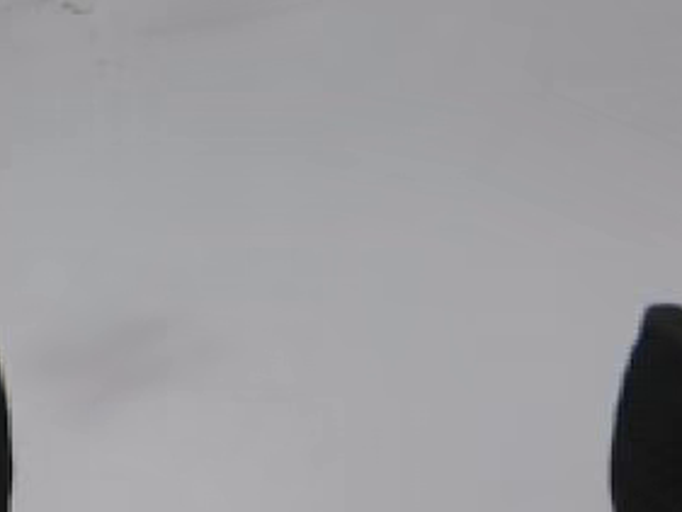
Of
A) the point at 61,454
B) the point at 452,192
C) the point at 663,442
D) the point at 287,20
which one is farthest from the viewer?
the point at 287,20

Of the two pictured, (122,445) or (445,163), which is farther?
(445,163)

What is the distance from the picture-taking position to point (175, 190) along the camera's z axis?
405mm

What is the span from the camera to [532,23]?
1.440 ft

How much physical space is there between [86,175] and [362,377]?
0.409ft

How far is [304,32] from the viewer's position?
443 mm

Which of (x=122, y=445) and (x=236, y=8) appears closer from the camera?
(x=122, y=445)

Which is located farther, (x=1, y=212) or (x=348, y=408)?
(x=1, y=212)

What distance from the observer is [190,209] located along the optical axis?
400mm

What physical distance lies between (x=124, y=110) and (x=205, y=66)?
3.4cm

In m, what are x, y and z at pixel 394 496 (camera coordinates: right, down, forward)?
(0.015, 0.067, 0.341)

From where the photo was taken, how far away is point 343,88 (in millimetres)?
427

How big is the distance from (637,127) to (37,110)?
0.700 ft

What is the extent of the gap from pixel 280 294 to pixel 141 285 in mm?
45

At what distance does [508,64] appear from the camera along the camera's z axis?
0.428 meters

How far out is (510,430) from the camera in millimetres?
349

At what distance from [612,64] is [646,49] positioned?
1.4 cm

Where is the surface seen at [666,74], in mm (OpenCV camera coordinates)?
(115, -65, 421)

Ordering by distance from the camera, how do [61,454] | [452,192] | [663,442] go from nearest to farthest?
[663,442] → [61,454] → [452,192]

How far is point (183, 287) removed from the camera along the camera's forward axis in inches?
15.09

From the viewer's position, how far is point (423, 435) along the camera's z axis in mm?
350

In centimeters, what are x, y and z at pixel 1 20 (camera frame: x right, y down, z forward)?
(-13.3, -9.2, 45.8)

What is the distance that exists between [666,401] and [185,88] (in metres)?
0.340
